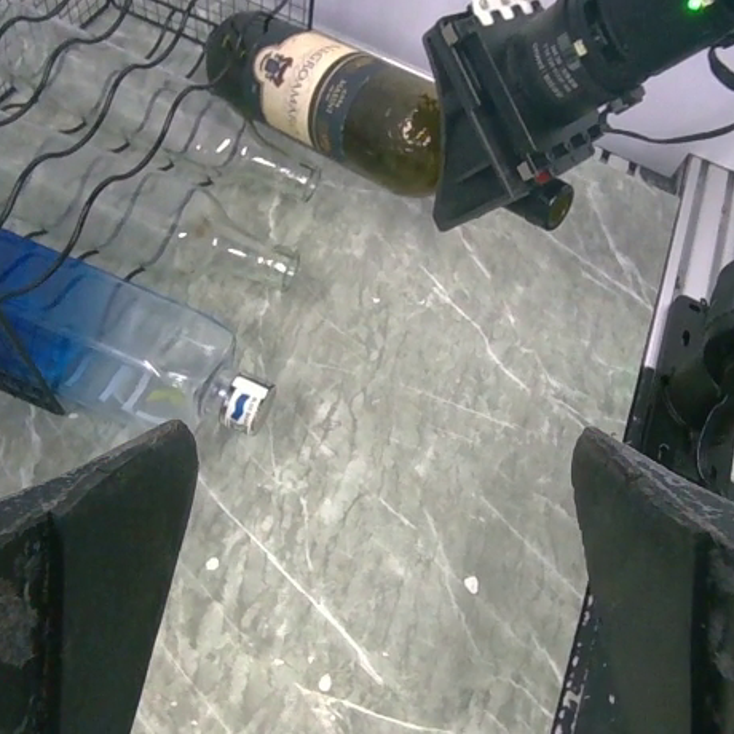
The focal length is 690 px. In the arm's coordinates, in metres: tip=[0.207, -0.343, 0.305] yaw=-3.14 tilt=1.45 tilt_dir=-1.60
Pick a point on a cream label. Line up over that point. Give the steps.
Cream label: at (294, 83)
Where the gripper would land: (290, 651)
Offset right in the image ≈ -0.039 m
Offset up in the image ≈ 0.327 m
Image right, in the arm's axes = (cos(yaw), sin(yaw)) = (cos(-3.14), sin(-3.14)) = (-1.000, -0.002)
Image up, in the arm's axes = (-sin(yaw), cos(yaw)) = (0.002, -1.000)
Move = offset right × image right + offset up × image up = -0.039 × (-1.000, -0.002) + 0.327 × (0.002, -1.000) = (0.040, -0.327) m
Goal = tip + move = (0.207, -0.343) + (0.040, -0.327) = (0.247, -0.670) m
Distance to move = √(0.040² + (-0.327)²) = 0.329 m
Already lined up (within 0.02 m)? 0.329 ≥ 0.02, so no
